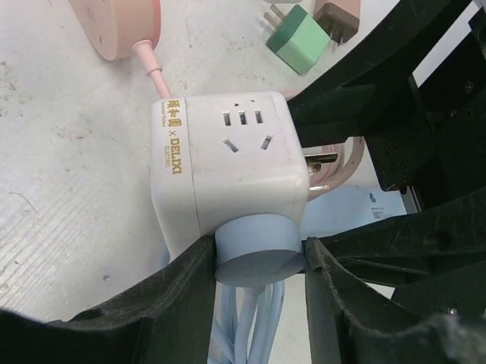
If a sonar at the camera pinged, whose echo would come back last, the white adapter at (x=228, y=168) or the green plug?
the green plug
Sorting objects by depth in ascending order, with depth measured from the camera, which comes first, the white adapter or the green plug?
the white adapter
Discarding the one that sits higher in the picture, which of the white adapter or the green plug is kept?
the white adapter
